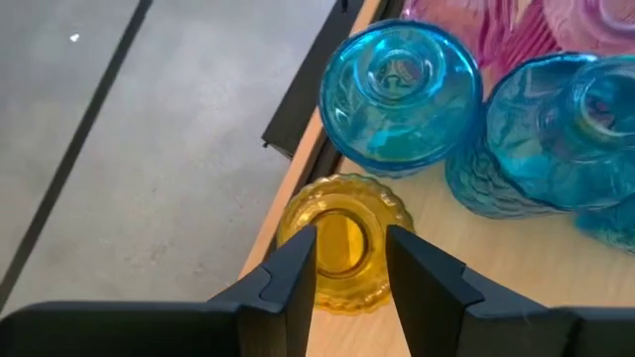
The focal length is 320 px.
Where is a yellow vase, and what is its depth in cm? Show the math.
Location: (343, 243)
Edges: (318, 307), (363, 176)
Size in the image = sqrt((363 - 318)**2 + (307 - 176)**2) = 139 px
Physical size ~ 5.1 cm
Distance = focal length * physical size / size in the image = 320 * 5.1 / 139 = 11.7 cm
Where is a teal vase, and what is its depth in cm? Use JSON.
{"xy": [401, 96], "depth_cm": 12.2}
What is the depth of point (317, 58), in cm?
62.8
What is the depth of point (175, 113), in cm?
125.2
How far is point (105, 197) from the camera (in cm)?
126.0
